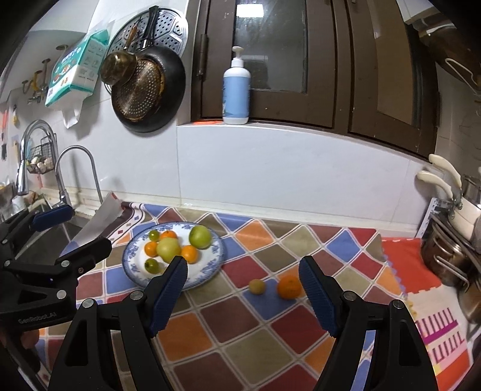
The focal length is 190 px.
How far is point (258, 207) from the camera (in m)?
0.45
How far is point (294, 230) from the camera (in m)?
0.41
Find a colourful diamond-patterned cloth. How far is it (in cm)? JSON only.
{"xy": [226, 337], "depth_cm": 21.3}
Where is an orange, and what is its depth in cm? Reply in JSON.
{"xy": [289, 287], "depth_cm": 27.0}
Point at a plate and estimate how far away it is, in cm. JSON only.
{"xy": [211, 258], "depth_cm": 34.9}
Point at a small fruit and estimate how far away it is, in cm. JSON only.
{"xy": [199, 236], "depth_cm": 36.4}
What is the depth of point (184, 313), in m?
0.24
